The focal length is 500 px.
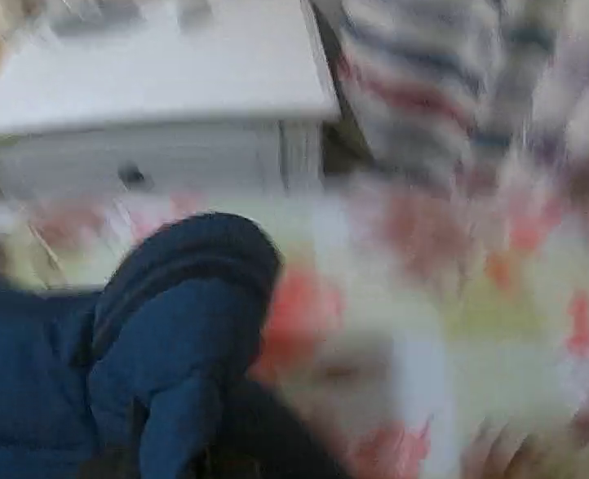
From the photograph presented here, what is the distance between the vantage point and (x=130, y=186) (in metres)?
0.67

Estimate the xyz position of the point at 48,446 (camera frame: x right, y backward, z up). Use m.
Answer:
(-0.073, -0.130, -0.064)

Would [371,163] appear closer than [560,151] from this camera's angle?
No

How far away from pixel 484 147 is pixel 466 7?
0.18 meters

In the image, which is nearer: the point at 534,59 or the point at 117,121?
the point at 534,59

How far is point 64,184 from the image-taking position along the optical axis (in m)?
0.66

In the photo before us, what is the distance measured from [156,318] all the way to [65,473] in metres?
0.06

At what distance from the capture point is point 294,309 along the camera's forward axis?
0.746ft

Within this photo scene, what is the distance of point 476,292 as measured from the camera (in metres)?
0.24

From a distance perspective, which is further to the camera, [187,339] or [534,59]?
[534,59]

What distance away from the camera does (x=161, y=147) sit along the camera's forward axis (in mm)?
631

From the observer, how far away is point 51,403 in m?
0.13

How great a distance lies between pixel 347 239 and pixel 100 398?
160mm

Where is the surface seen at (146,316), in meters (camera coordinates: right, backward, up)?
(-0.036, -0.119, -0.019)

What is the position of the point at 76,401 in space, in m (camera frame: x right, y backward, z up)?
(-0.063, -0.131, -0.048)

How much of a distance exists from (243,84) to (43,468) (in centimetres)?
56.7

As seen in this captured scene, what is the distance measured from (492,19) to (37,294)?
547mm

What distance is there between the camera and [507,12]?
1.376 ft

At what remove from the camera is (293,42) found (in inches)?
27.75

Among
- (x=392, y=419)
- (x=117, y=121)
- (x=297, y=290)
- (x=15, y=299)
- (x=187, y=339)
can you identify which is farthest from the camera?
(x=117, y=121)

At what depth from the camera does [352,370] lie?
20.8 cm

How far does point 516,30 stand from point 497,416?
369 millimetres

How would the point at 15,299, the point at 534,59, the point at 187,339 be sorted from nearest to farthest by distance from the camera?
the point at 187,339
the point at 15,299
the point at 534,59
